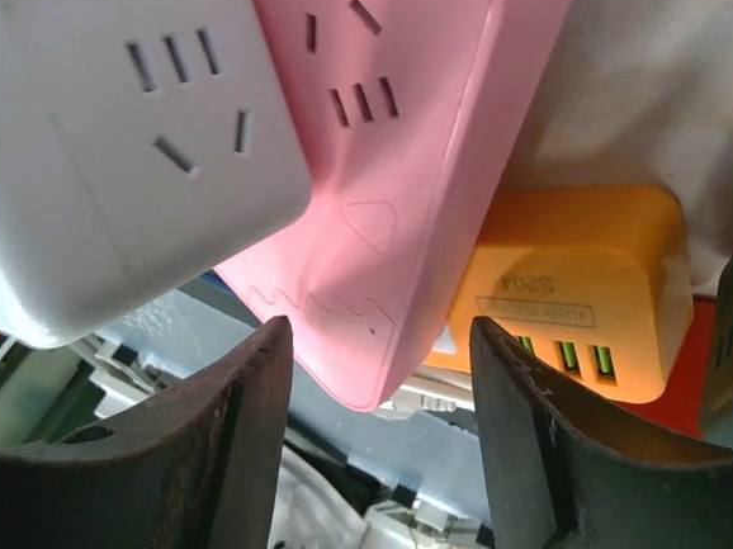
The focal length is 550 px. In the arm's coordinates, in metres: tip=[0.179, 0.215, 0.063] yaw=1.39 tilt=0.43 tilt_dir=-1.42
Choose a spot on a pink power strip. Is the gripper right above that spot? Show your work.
Pink power strip: at (414, 23)
Where the gripper would land: (382, 324)
Offset right in the image ≈ -0.001 m
Offset up in the image ≈ 0.082 m
Image right, in the arm's axes = (cos(yaw), sin(yaw)) = (cos(1.39), sin(1.39)) = (0.180, 0.984)
Image up, in the arm's axes = (-sin(yaw), cos(yaw)) = (-0.984, 0.180)
Move = offset right × image right + offset up × image up = -0.001 × (0.180, 0.984) + 0.082 × (-0.984, 0.180) = (-0.081, 0.014) m
New position = tip + move = (0.179, 0.215) + (-0.081, 0.014) = (0.098, 0.229) m
Distance to move = √((-0.081)² + 0.014²) = 0.082 m
Lined up (within 0.02 m)? 0.082 ≥ 0.02, so no
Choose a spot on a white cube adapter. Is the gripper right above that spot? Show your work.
White cube adapter: at (81, 136)
Where the gripper would land: (382, 324)
Offset right in the image ≈ -0.038 m
Offset up in the image ≈ 0.078 m
Image right, in the arm's axes = (cos(yaw), sin(yaw)) = (cos(1.39), sin(1.39)) = (0.180, 0.984)
Image up, in the arm's axes = (-sin(yaw), cos(yaw)) = (-0.984, 0.180)
Move = offset right × image right + offset up × image up = -0.038 × (0.180, 0.984) + 0.078 × (-0.984, 0.180) = (-0.084, -0.023) m
New position = tip + move = (0.179, 0.215) + (-0.084, -0.023) = (0.095, 0.192) m
Distance to move = √((-0.084)² + (-0.023)²) = 0.087 m
Lined up (within 0.02 m)? 0.087 ≥ 0.02, so no
